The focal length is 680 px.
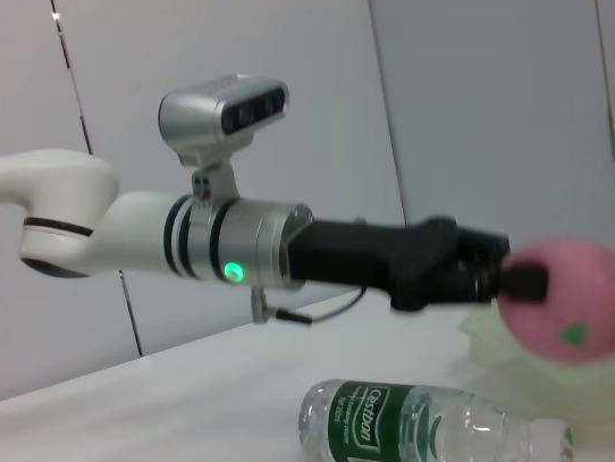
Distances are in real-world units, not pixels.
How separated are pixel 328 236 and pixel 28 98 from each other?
20.39 inches

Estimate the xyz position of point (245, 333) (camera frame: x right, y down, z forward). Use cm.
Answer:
(-7.8, 12.9, 87.2)

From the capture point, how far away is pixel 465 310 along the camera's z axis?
2.606ft

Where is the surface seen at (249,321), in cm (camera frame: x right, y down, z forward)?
(-7.9, 12.2, 92.6)

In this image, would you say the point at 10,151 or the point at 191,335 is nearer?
the point at 10,151

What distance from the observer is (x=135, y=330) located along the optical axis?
873mm

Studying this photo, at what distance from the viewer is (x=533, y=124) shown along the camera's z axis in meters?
0.71

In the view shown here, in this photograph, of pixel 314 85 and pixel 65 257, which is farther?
pixel 314 85

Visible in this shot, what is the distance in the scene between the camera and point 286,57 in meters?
0.92

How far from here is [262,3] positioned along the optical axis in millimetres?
896

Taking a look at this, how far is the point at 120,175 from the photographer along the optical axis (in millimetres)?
849

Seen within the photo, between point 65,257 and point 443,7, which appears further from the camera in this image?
point 443,7

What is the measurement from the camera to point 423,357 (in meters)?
0.67

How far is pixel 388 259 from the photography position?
41.9 cm

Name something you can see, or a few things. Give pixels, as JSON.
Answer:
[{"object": "fallen water bottle", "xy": [436, 446]}]

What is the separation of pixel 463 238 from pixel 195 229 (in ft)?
0.58

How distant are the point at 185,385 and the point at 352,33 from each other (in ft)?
1.72

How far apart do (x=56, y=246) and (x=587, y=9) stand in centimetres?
49.3
